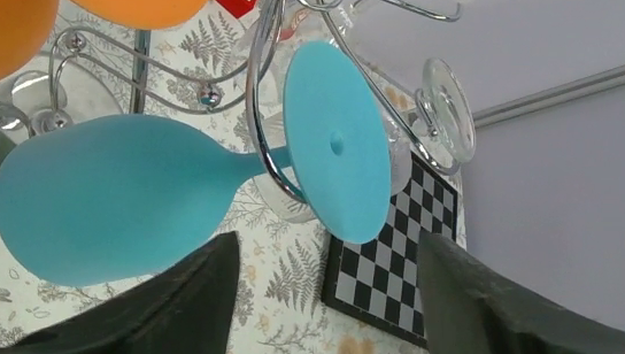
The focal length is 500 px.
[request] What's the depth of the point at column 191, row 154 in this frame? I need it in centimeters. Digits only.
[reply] 21.0
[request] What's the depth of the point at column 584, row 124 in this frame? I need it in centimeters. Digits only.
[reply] 90.4
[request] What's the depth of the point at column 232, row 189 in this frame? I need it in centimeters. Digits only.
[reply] 21.5
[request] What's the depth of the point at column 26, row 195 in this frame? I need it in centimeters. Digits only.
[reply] 22.4
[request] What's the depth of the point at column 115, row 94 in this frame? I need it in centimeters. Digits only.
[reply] 49.4
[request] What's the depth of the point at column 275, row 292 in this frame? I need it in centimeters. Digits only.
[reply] 58.7
